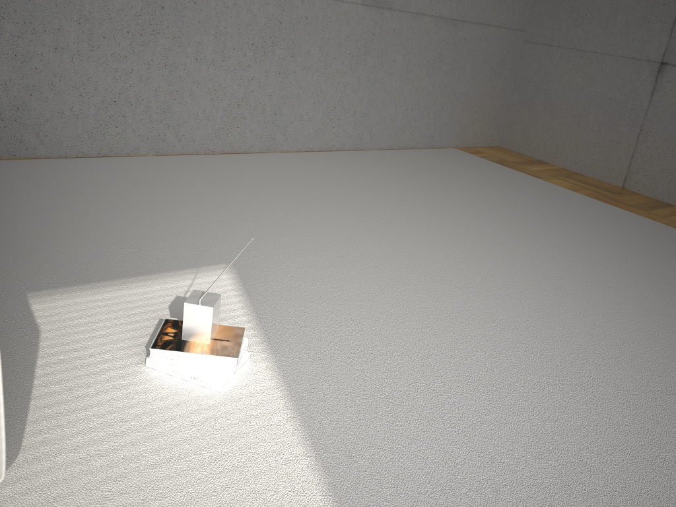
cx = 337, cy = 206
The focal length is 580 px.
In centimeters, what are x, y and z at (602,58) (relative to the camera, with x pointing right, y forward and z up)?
(237, 523, 133)

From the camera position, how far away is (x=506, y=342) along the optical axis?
227cm

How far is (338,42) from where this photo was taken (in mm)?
4584

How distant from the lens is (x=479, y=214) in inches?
150

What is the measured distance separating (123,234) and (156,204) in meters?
0.44

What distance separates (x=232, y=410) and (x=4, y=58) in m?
2.69

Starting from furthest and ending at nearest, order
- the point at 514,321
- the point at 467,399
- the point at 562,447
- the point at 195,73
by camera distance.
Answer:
the point at 195,73 → the point at 514,321 → the point at 467,399 → the point at 562,447

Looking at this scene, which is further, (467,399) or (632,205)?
(632,205)

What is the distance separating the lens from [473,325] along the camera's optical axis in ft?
7.77

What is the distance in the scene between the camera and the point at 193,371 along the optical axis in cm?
176

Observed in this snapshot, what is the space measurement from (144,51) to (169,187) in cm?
97

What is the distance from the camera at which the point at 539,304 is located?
264 cm

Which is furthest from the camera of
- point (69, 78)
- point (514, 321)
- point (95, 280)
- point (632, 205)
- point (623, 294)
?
point (632, 205)

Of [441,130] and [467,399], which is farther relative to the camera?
[441,130]

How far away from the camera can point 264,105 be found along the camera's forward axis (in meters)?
4.39

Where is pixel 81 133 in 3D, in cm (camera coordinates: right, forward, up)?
(-162, 369, 47)

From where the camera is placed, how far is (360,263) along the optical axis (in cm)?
279

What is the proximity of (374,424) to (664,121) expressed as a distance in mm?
4299

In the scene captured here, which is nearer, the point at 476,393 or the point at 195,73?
the point at 476,393

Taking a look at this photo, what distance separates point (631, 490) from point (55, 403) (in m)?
1.60

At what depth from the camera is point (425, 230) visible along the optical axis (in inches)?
132

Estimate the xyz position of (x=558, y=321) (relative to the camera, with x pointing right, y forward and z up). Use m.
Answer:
(0.95, 2.51, -0.49)

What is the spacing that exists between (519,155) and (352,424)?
4722 millimetres
